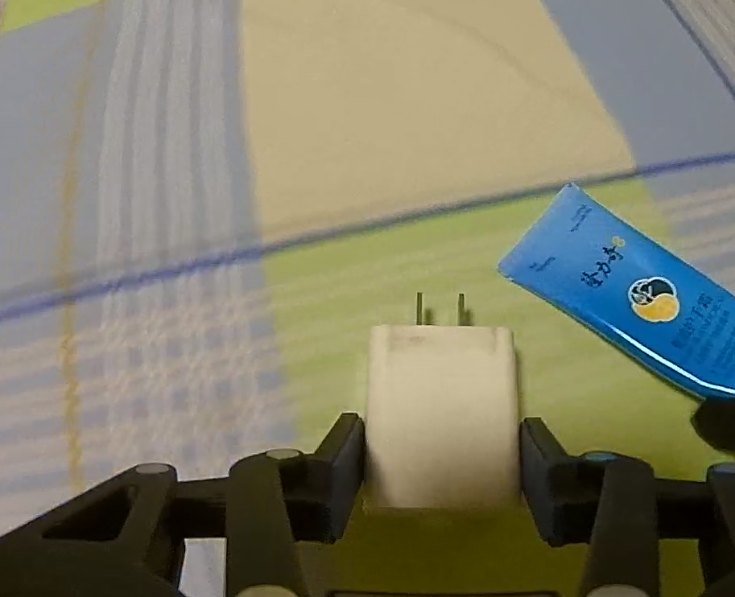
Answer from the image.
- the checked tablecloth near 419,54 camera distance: 24.3 centimeters
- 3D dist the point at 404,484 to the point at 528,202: 11.7 centimeters
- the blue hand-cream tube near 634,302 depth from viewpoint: 18.1 centimeters
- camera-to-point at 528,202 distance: 21.0 centimeters
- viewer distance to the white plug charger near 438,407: 14.5 centimeters
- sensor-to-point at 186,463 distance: 17.3 centimeters
